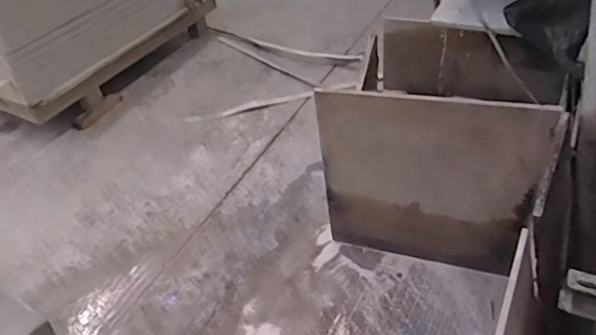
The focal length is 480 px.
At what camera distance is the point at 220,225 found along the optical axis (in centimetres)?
168.5

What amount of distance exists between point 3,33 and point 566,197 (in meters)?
1.93

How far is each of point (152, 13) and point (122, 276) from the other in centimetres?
133.0

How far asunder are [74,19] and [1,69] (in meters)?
0.36

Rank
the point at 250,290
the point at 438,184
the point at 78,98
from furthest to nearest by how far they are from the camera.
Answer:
1. the point at 78,98
2. the point at 250,290
3. the point at 438,184

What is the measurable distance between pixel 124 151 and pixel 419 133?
4.446ft

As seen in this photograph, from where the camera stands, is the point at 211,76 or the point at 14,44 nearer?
the point at 14,44

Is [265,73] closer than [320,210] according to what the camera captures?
No

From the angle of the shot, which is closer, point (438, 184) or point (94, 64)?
point (438, 184)

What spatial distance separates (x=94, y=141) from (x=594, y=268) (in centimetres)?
192.0

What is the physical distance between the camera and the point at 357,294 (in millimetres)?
1435

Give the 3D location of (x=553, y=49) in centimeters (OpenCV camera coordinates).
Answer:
(56.0, -26.0, 104.6)

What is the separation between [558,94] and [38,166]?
6.453ft

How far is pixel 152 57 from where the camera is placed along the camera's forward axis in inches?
96.78

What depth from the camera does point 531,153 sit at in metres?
1.10

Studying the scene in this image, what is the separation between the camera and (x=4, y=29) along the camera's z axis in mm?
1798

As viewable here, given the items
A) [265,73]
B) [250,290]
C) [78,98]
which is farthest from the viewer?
[265,73]

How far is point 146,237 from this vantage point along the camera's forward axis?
5.545ft

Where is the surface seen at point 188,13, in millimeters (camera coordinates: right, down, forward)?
(-567, -795, 2489)

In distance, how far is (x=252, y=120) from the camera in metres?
2.08

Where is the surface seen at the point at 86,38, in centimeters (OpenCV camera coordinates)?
(-91.6, -55.9, 209.4)

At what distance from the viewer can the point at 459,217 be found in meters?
1.31

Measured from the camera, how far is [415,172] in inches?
50.08
